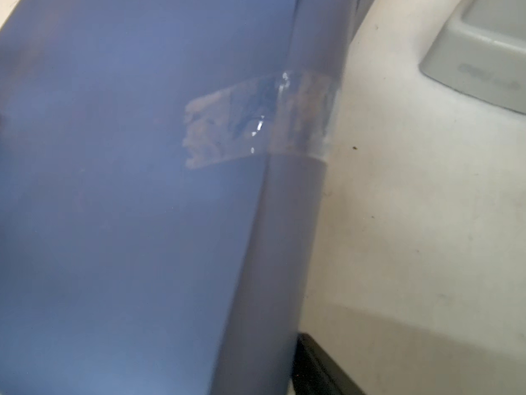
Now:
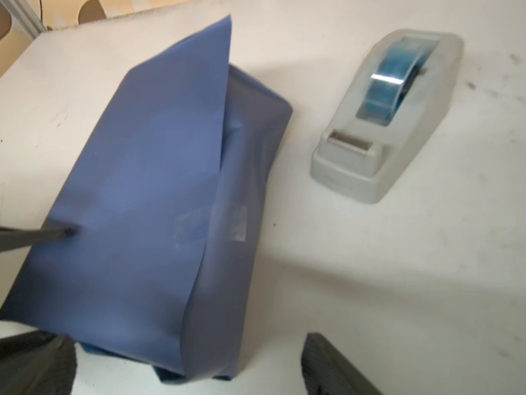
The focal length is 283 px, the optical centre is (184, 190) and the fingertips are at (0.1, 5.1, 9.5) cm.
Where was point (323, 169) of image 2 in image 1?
[462, 49]
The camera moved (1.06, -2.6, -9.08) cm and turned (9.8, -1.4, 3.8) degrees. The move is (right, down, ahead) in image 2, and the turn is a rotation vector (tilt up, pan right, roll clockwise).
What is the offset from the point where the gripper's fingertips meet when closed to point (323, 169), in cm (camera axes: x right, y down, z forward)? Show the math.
Match in image 1: (462, 49)
Lens distortion: small
Without the rotation = (462, 49) rotated by (-9.8, 1.4, -3.8) degrees = (447, 86)
Disparity in x = 447 - 323 = 124 px
Pixels from centre = 447 - 184 = 263 px
Depth = (focal length × move right - pixels from centre × move ahead) / disparity = (283 × 1.06 - 263 × (-9.08)) / 124 = (299.98 - (-2388.04)) / 124 = 2688.02 / 124 = 21.7 cm
Right of the camera = (x - centre x) × depth / focal length = (323 - 184) × 21.7 / 283 = 10.7 cm
Down from the camera = (y - centre y) × depth / focal length = (169 - 190) × 21.7 / 283 = -1.6 cm
Offset = (right, down, depth) - fingertips = (10.7, -1.6, 21.7) - (0.1, 5.1, 9.5) = (10.6, -6.7, 12.2) cm
Between the fingers? no
